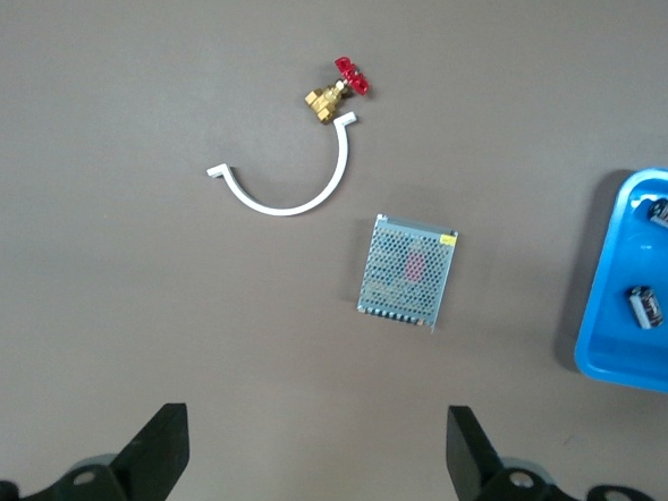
From the viewpoint of this photo, the spot at pixel (571, 240) is 54.6 cm away.
As far as I can tell, the spot at pixel (615, 154) is 52.7 cm from the camera.
The camera is separated from the spot at pixel (305, 155) by 56.8 cm.
The range from the camera to the spot at pixel (52, 129) is 59.9 cm.
